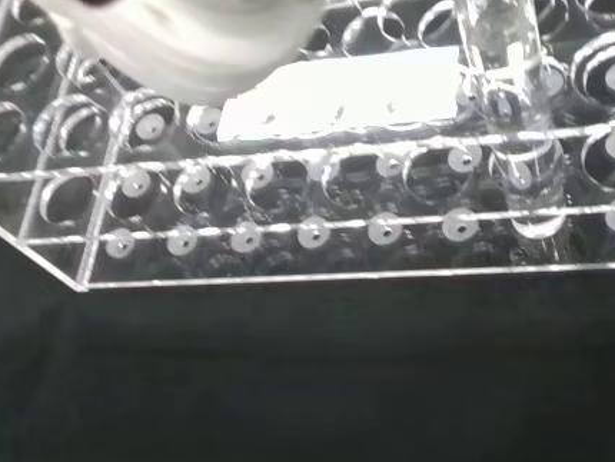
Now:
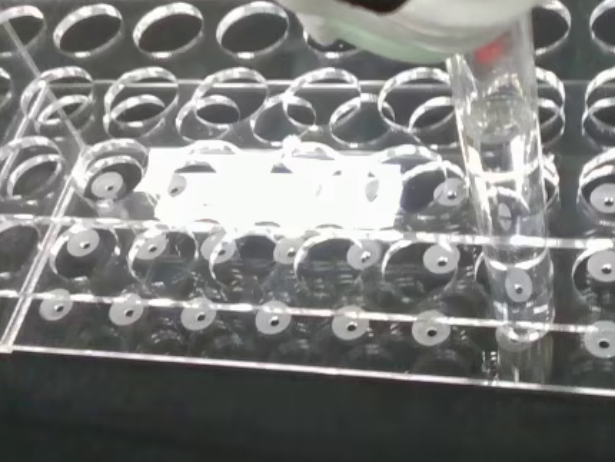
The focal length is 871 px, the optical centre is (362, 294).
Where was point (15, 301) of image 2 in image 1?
[82, 245]
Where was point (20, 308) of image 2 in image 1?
[89, 250]
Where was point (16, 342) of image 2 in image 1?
[90, 281]
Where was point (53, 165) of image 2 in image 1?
[94, 118]
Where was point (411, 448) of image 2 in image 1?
[452, 337]
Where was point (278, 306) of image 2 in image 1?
[315, 222]
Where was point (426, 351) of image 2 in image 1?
[461, 246]
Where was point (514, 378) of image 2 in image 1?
[543, 262]
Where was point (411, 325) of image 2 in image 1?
[441, 224]
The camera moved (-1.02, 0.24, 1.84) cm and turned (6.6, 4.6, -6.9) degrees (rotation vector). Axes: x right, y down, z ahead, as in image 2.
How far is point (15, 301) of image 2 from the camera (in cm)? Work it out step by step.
Match in image 1: (82, 245)
Lens distortion: small
With the camera's turn undone = (82, 245) rotated by (-6.6, -4.6, 6.9) degrees = (6, 307)
Disparity in x = 6 - 15 = -9 px, too small to triangulate
Estimated depth ≈ 27.4 cm
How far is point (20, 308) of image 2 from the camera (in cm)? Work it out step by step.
Match in image 1: (89, 250)
Lens distortion: small
With the camera's turn undone = (89, 250) rotated by (-6.6, -4.6, 6.9) degrees = (12, 313)
Disparity in x = 12 - 20 = -8 px, too small to triangulate
Estimated depth ≈ 27.6 cm
